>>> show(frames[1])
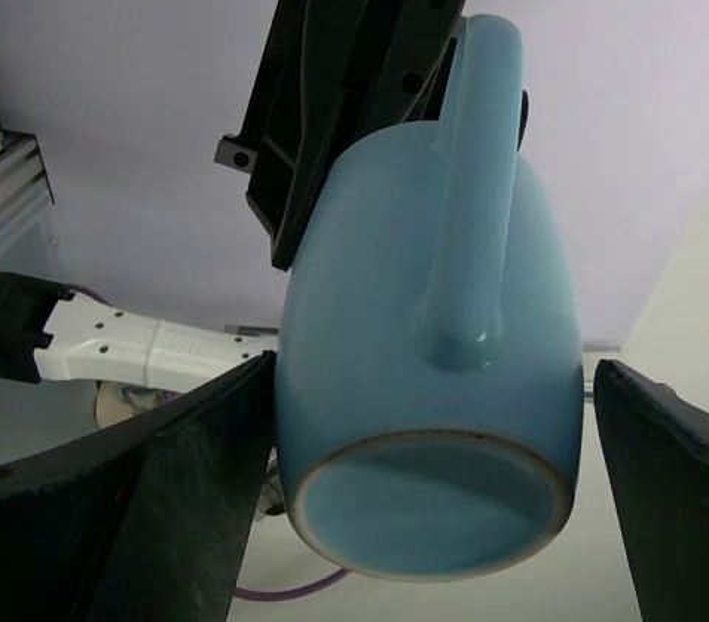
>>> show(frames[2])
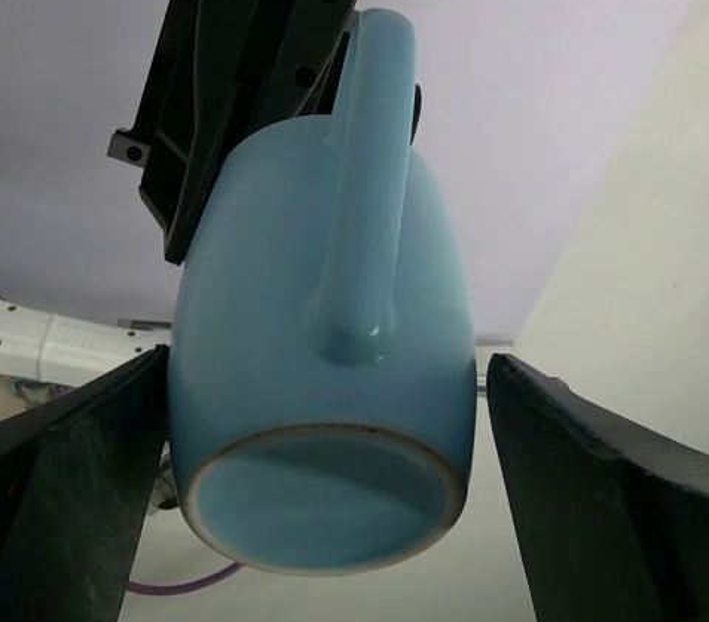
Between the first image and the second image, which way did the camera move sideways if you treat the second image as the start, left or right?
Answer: left
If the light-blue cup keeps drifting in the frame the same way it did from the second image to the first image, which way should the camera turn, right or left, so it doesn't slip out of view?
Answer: right
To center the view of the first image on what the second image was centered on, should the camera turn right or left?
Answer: right
